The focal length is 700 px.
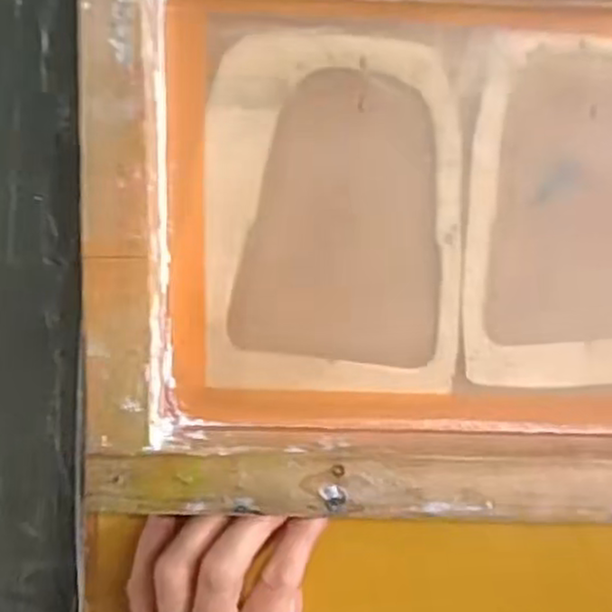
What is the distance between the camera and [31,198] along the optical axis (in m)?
0.382

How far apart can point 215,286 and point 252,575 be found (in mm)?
131

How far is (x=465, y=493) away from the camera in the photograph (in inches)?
12.71

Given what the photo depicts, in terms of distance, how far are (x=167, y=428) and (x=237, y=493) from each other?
4.7 centimetres

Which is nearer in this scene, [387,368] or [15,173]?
[387,368]

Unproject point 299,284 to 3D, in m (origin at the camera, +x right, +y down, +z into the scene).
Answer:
(-0.003, -0.012, 0.339)

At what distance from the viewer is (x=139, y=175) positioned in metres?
0.301

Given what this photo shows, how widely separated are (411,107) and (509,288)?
0.329 feet

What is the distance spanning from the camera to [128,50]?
29.3cm

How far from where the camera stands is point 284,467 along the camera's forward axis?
1.049ft

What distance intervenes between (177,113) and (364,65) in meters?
0.092

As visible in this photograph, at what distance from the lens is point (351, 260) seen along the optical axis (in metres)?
0.338

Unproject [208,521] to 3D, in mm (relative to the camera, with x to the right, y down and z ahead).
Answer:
(-43, 95, 332)

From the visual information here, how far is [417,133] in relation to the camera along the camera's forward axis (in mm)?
326

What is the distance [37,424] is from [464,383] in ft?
0.758

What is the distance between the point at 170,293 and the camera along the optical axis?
338mm

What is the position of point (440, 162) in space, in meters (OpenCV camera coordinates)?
(0.065, -0.070, 0.329)

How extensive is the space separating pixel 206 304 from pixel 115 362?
0.165 feet

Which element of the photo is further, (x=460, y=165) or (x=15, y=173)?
(x=15, y=173)

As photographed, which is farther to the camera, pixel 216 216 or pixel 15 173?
pixel 15 173

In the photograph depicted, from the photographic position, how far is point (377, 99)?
32.2 centimetres
